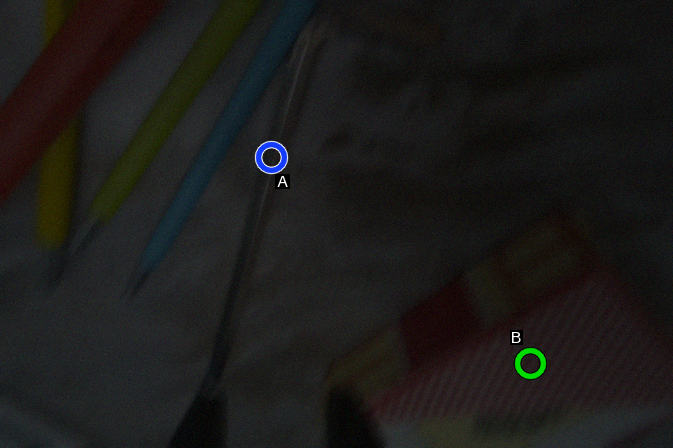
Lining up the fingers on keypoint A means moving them 0.1 inches left and 1.5 inches up.
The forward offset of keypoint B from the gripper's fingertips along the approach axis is 0.9 inches.
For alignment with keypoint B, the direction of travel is right.
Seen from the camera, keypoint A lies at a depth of 4.6 inches.
